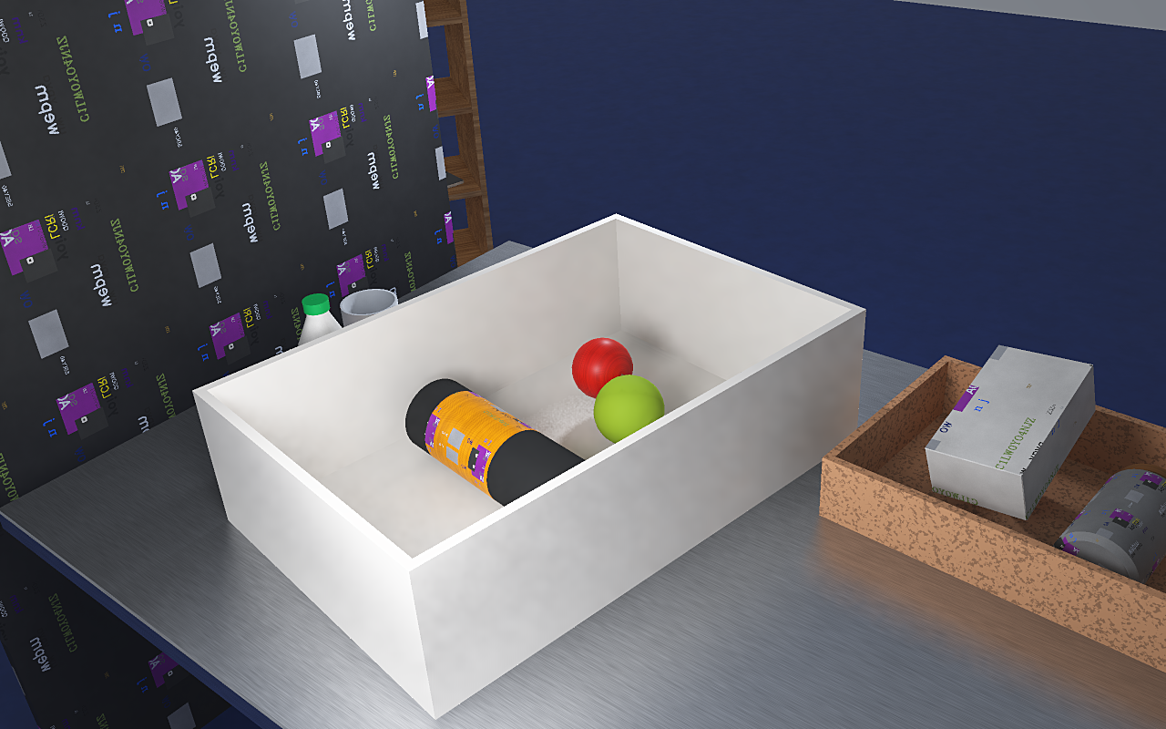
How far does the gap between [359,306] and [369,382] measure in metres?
0.255

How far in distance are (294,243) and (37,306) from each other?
1.291 feet

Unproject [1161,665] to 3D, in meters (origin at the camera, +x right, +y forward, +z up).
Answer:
(0.506, 0.997, -0.263)

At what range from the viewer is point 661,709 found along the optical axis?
3.270ft

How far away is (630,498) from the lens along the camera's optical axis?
1.079 metres

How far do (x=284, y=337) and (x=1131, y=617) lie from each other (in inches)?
48.51

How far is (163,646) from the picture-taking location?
1126 mm

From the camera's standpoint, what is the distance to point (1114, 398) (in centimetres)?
250.7

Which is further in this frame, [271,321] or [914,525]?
[271,321]

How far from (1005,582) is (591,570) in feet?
1.283

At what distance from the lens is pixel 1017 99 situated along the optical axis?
4236 mm

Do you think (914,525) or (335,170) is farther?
(335,170)

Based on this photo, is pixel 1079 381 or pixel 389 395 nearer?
pixel 1079 381

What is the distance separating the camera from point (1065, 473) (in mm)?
1244

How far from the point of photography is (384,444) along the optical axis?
1.367 m

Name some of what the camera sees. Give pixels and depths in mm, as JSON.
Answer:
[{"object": "jar", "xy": [1123, 524], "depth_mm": 1044}, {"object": "box", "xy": [1011, 430], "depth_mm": 1117}]

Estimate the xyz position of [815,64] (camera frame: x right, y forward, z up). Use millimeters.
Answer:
(973, 4771, 1255)

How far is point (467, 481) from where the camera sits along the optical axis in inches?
51.09
